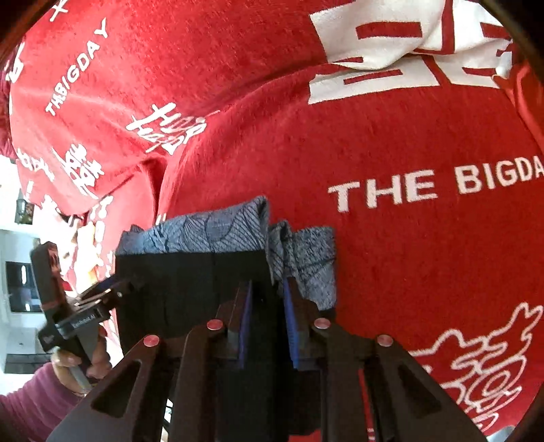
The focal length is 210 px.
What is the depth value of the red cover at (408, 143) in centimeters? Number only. 14.6
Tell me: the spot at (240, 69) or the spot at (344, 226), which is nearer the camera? spot at (344, 226)
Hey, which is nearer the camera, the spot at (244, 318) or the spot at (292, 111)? spot at (244, 318)
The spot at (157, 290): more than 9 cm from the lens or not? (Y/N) Y
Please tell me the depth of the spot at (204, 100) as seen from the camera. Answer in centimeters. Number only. 24.8
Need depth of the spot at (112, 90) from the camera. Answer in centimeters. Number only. 21.3
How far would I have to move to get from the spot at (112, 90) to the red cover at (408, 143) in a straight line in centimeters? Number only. 41.4
